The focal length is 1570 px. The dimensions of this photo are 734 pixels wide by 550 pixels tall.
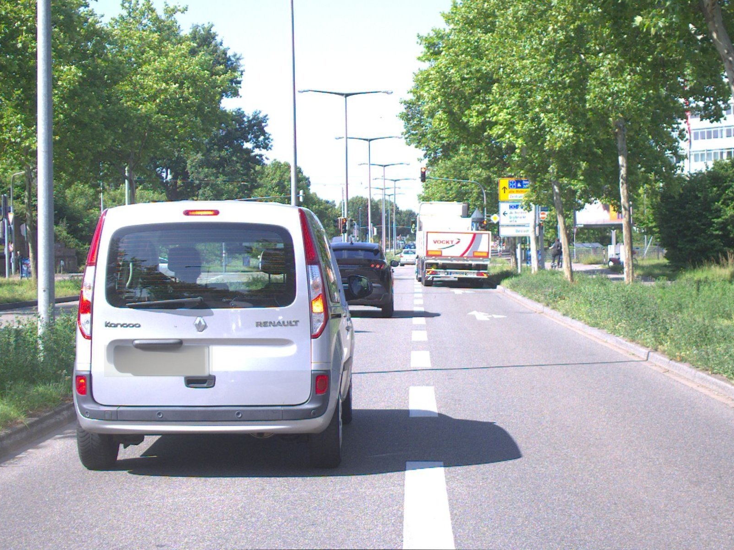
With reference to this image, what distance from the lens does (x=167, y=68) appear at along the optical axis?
6734cm

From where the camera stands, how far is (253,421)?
934 centimetres

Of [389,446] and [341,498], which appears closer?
[341,498]

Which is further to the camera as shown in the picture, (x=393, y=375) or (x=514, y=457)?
(x=393, y=375)

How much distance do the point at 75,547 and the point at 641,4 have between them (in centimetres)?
1981

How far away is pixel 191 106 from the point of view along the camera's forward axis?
68.8 metres

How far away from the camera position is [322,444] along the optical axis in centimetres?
937

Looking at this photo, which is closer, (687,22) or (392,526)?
(392,526)

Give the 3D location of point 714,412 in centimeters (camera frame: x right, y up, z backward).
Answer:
(315, -124, -1429)

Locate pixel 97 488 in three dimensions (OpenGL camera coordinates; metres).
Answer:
(-1.66, -1.31, -9.69)

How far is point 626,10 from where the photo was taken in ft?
85.7

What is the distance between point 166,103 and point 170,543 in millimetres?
60671

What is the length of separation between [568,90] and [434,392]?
82.3 feet

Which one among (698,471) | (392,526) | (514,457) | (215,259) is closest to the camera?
(392,526)

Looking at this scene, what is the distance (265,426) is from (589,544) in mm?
2238

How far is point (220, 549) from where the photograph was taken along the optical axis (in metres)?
7.76

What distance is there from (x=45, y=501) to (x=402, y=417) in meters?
5.04

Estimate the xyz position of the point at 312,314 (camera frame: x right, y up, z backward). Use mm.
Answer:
(-328, -234, -9410)

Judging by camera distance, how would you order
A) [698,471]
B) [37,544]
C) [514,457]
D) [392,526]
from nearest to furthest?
[37,544]
[392,526]
[698,471]
[514,457]

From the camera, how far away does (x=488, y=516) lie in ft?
28.5

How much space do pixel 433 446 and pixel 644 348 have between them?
11359 millimetres

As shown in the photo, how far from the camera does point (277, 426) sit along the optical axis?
934cm

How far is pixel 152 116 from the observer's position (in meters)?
67.3
